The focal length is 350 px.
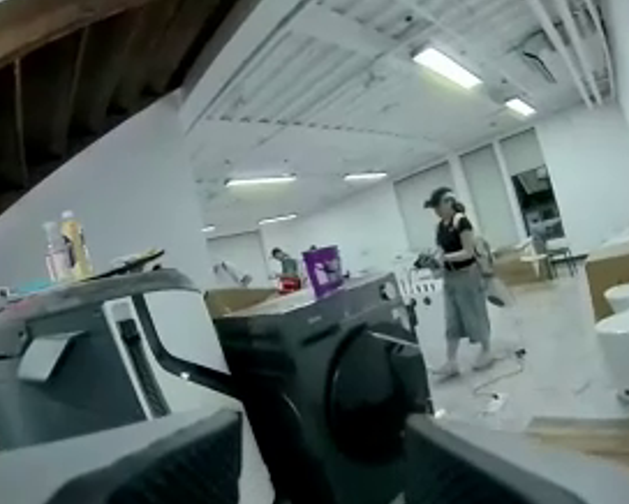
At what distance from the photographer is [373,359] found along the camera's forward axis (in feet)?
3.90

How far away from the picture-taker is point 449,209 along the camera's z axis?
2.52 metres

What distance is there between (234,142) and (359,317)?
3242 millimetres

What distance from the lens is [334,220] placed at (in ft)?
18.67

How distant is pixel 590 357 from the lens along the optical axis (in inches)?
83.29

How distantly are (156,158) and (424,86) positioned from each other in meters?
2.92

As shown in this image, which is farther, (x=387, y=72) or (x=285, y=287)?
(x=387, y=72)

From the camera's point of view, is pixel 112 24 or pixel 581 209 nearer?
pixel 112 24

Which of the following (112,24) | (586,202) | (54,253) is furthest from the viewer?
(586,202)

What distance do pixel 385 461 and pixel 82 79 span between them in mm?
2113

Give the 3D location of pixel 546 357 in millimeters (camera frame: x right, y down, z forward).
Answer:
(1857, 853, 2421)

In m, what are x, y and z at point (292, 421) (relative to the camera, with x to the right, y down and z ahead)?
(-0.075, 0.563, 1.091)

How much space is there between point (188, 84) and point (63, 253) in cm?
185.0

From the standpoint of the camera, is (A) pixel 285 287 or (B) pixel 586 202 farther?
(B) pixel 586 202

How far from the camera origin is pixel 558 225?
13.826 ft

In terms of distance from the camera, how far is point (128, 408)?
0.74m

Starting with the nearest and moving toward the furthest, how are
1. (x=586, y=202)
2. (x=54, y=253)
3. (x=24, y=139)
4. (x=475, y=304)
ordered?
(x=54, y=253) → (x=24, y=139) → (x=475, y=304) → (x=586, y=202)

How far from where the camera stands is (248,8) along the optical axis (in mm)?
1663

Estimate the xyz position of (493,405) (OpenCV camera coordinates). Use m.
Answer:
(1.175, 1.021, 2.039)

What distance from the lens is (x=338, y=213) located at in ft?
18.71

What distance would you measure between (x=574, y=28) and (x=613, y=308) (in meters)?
2.23

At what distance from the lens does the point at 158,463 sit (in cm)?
6.5

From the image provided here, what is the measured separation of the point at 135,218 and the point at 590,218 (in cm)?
530.9
